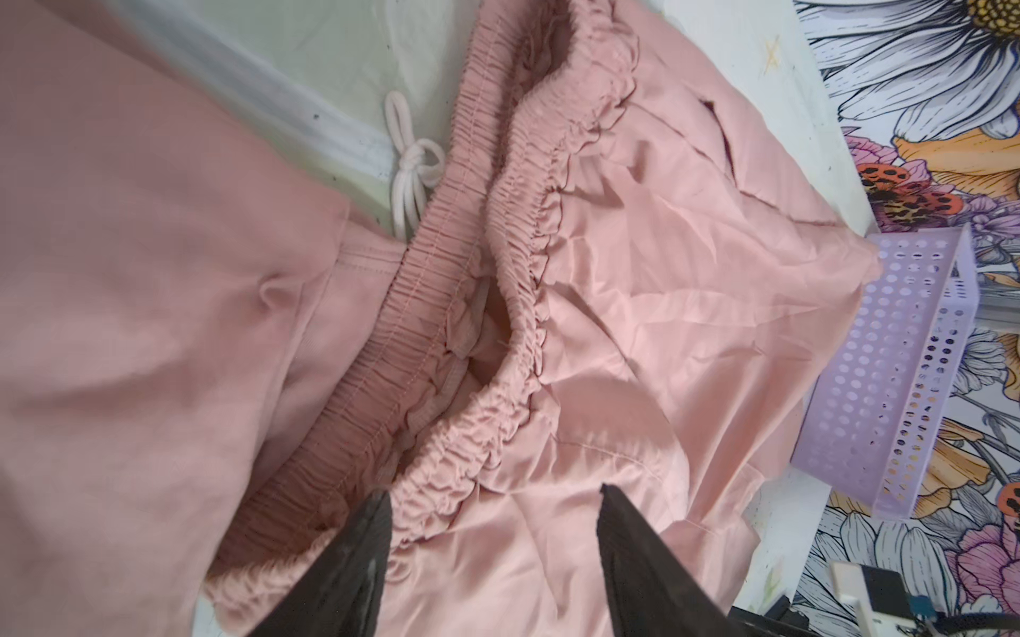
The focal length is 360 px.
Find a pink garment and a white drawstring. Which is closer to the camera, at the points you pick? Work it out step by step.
Pink garment: at (618, 308), depth ≈ 22.2 cm
White drawstring: at (416, 175), depth ≈ 16.8 cm
Depths: 16.8 < 22.2
Answer: white drawstring
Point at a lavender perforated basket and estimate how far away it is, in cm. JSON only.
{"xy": [866, 443], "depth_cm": 41.9}
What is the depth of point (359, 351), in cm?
15.5
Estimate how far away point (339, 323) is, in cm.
14.7
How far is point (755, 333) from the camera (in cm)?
34.9
